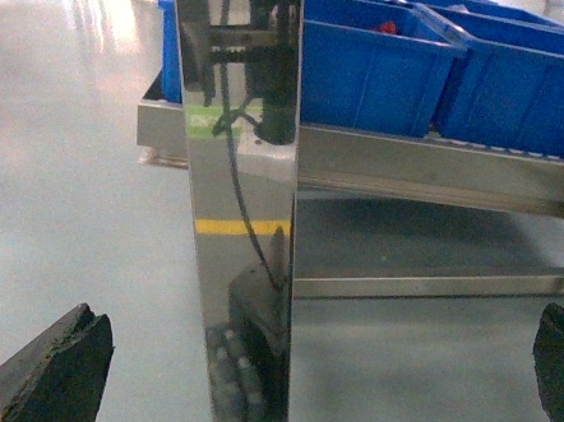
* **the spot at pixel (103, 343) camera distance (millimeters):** 98
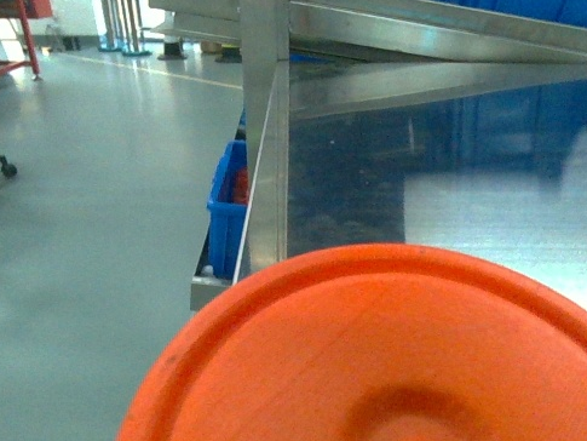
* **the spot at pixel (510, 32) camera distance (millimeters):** 715
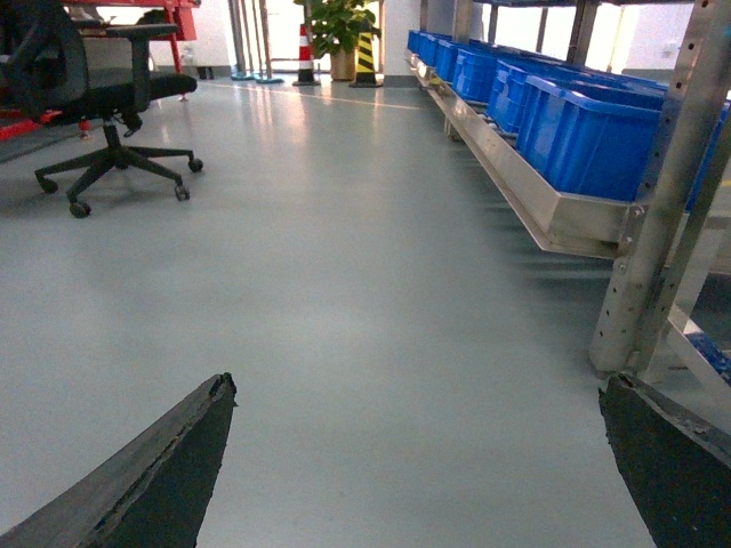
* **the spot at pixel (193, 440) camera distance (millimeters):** 84
